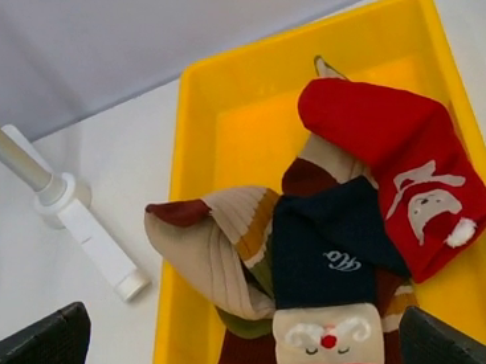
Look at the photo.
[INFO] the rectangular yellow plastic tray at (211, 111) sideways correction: left 4.3 centimetres
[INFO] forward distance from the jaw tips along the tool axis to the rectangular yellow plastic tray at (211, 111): 38.6 centimetres
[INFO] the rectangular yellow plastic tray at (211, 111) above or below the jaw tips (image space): above
